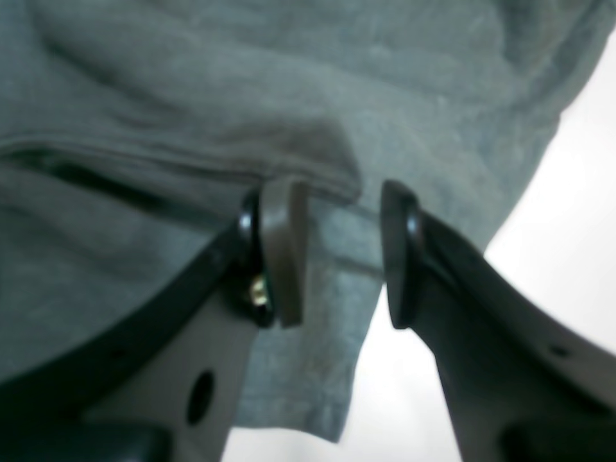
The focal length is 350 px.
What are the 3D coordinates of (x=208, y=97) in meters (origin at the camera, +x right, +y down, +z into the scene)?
(-0.034, -0.047, 0.126)

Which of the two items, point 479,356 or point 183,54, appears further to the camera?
point 183,54

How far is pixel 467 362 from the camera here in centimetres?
6.9

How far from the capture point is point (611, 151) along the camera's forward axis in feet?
0.51

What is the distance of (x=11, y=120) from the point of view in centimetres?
12.5

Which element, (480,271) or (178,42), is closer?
(480,271)

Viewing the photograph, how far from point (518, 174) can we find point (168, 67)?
142 millimetres

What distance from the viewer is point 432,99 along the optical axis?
0.13m

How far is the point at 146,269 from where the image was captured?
0.14 meters

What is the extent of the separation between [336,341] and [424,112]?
9.9 centimetres

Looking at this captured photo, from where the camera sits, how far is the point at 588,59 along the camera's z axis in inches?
5.21

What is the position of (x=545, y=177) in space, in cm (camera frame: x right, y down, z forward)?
(11.1, -2.5, 15.4)

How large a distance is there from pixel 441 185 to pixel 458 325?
78 millimetres

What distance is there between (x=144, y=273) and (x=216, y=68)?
0.08 m

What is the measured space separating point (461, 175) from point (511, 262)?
0.06m

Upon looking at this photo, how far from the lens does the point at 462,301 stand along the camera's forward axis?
2.62 inches

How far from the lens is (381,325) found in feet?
0.49

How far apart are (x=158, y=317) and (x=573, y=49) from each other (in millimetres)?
173

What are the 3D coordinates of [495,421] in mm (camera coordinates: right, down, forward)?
(34, 35, 61)

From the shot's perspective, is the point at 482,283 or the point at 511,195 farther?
the point at 511,195

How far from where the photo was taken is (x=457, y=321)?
0.07 meters
